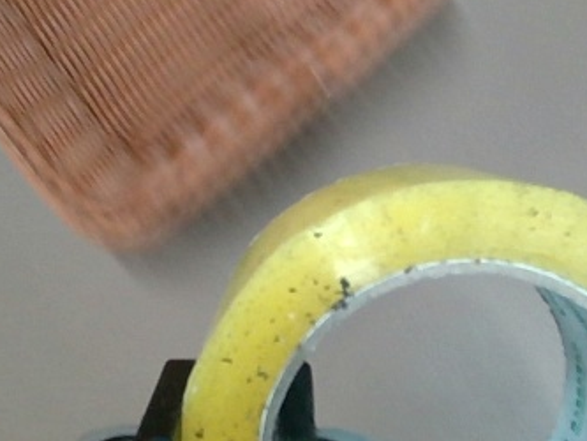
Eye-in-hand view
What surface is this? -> A plain grey surface.
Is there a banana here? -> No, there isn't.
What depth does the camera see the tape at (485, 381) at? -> Depth: 40.7 centimeters.
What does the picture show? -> A roll of yellowish tape is close to the camera, with part of a reddish-brown woven item on a grey surface behind it.
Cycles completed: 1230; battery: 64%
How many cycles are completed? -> 1230 cycles have been completed.
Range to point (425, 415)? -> Estimated at 41.0 centimeters.
